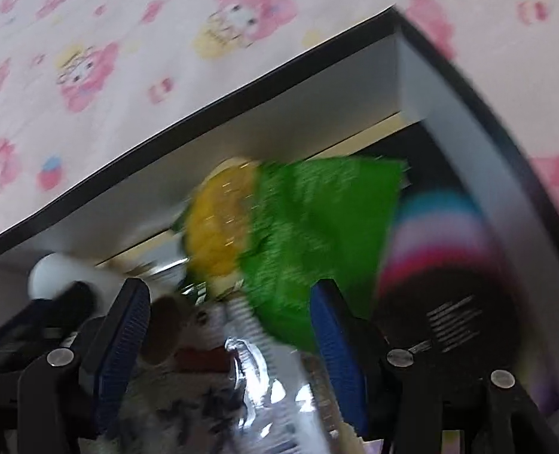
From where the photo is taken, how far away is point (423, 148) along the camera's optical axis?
0.193 m

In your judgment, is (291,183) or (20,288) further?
(20,288)

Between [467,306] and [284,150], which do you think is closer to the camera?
[467,306]

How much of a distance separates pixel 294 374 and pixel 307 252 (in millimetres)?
67

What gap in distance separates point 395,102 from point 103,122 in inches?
9.71

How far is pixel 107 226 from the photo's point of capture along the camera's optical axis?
0.662 feet

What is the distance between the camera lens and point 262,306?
150 millimetres

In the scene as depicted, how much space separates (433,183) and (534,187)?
74 millimetres

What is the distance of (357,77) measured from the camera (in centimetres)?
17.5

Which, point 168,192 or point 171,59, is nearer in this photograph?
point 168,192

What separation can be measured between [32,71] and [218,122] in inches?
13.49

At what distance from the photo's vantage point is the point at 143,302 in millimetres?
108

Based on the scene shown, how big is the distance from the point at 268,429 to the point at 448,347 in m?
0.098

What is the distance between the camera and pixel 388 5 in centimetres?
23.4

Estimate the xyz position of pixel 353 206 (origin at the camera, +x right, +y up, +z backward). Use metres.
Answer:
(0.033, 0.009, -0.165)

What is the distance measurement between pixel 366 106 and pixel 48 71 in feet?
1.158

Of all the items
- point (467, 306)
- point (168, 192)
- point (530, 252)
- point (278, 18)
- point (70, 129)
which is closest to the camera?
point (530, 252)

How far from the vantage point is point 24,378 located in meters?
0.062

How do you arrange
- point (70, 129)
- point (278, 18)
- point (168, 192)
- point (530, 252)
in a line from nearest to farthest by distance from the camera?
1. point (530, 252)
2. point (168, 192)
3. point (278, 18)
4. point (70, 129)

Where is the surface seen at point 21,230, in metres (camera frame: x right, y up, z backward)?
(-0.150, -0.006, -0.179)

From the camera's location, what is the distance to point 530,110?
18.1 cm

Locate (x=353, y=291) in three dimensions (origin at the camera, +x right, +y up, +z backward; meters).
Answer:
(0.033, -0.028, -0.159)

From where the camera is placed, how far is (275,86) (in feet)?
0.526
